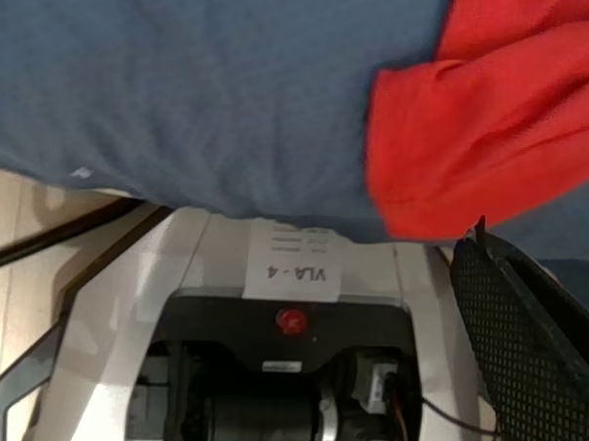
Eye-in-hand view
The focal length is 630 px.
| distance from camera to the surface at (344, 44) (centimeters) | 30 |
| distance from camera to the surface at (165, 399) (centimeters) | 65 |
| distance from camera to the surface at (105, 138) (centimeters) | 33 |
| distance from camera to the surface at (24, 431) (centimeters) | 60 |
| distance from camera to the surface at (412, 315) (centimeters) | 67 |
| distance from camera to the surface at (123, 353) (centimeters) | 59 |
